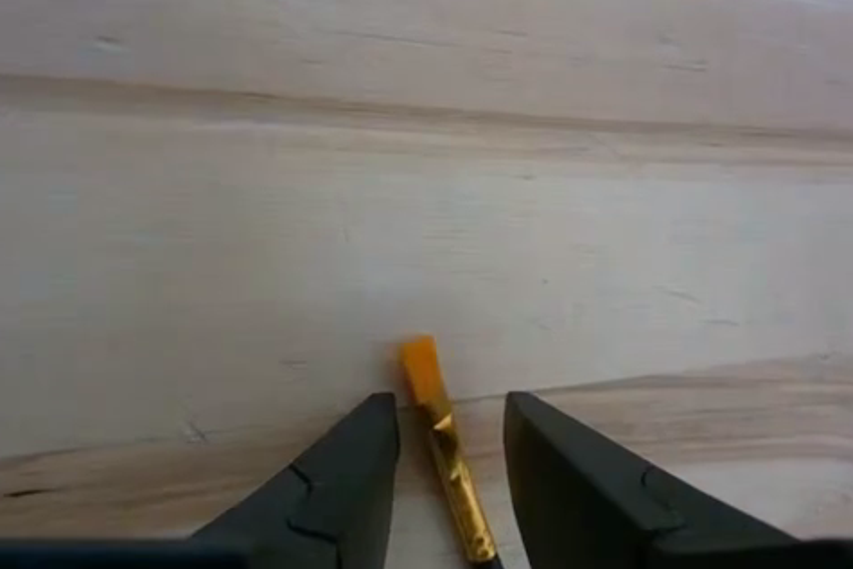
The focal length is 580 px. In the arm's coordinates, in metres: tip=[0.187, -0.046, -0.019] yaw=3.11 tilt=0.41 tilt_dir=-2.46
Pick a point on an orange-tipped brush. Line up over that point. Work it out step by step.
Orange-tipped brush: at (419, 350)
Spot straight below the gripper: (451, 414)
Error right in the image: about -0.007 m
Error up in the image: about 0.014 m
Image right, in the arm's axes = (cos(yaw), sin(yaw)) = (cos(3.11), sin(3.11)) = (-1.000, 0.032)
Image up, in the arm's axes = (-sin(yaw), cos(yaw)) = (-0.032, -1.000)
Move = error right * image right + error up * image up = -0.007 * (-1.000, 0.032) + 0.014 * (-0.032, -1.000) = (0.007, -0.014) m
Goal = tip + move = (0.187, -0.046) + (0.007, -0.014) = (0.194, -0.060) m
Distance to move = sqrt(0.007^2 + (-0.014)^2) = 0.016 m
Lined up already (within 0.02 m)? 0.016 < 0.02, so yes
